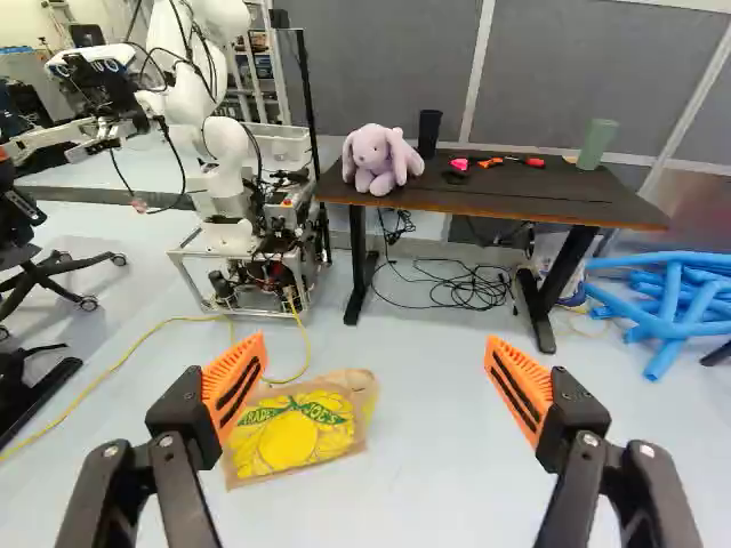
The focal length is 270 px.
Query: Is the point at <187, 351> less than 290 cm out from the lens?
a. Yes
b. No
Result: a
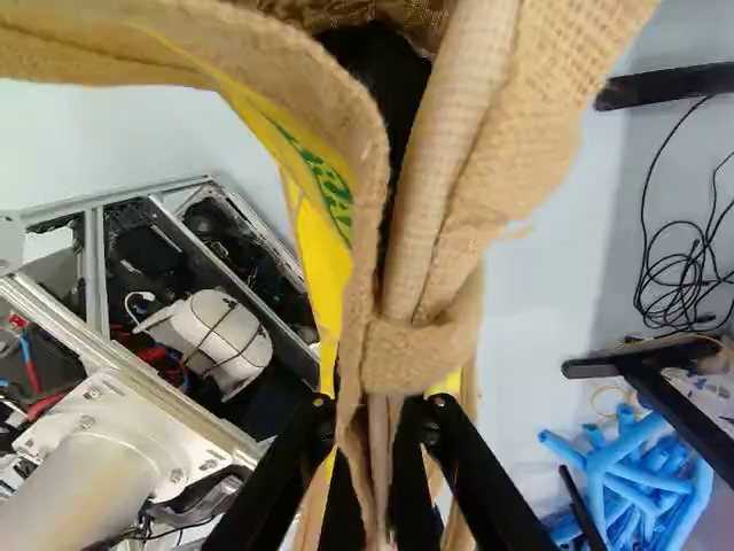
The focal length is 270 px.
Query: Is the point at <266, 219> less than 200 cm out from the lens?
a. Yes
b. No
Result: a
